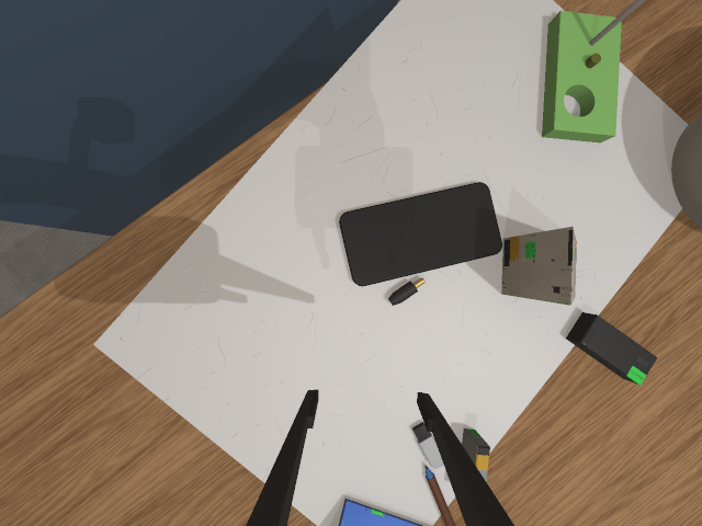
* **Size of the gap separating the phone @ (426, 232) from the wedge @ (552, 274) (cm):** 0.4
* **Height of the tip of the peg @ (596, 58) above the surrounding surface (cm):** 0.7
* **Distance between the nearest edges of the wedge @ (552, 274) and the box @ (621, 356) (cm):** 1.6
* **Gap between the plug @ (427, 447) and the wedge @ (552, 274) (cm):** 13.8
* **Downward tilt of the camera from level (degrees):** 87
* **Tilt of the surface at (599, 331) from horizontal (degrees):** 0
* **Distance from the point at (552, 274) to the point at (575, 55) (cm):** 21.3
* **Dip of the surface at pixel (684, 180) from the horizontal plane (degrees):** 70
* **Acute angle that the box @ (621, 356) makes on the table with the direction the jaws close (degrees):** 33
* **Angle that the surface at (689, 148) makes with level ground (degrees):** 70
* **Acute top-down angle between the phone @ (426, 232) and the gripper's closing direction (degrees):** 15
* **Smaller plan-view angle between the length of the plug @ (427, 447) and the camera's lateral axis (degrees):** 61
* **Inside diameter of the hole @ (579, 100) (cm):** 3.0
